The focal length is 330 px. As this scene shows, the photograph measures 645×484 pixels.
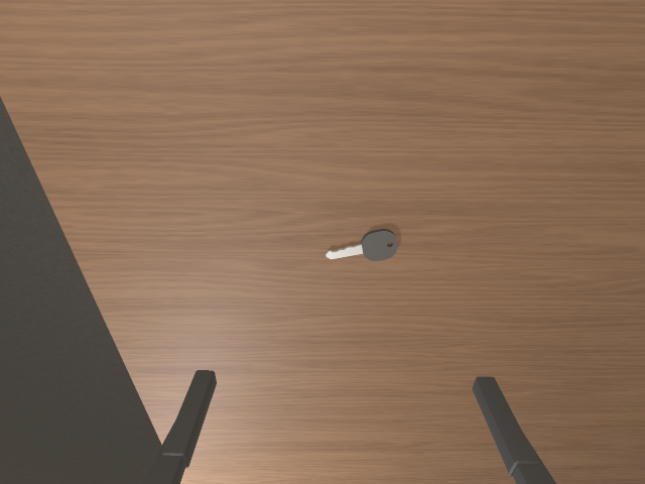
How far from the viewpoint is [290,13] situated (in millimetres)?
160

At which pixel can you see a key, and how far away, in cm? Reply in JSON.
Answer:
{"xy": [370, 246], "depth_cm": 22.8}

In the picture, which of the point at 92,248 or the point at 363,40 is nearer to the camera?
the point at 363,40

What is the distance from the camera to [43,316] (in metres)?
1.115

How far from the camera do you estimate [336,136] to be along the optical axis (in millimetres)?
191

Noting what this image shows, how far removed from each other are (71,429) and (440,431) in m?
1.777

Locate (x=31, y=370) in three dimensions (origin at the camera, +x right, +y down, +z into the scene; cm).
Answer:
(-109.7, 48.5, 126.1)

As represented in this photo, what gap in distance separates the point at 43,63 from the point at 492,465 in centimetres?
54.6

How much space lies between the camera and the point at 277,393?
319 mm

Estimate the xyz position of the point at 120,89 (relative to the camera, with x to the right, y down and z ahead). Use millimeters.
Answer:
(-107, -81, 177)

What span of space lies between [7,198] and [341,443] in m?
1.060

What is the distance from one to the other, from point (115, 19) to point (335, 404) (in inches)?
13.21

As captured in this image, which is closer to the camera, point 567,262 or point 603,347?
point 567,262

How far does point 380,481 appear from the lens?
0.417 meters

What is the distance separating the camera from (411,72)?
0.174m

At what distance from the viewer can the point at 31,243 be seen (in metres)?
0.964

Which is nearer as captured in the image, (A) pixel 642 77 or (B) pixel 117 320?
(A) pixel 642 77

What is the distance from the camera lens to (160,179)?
0.204 m
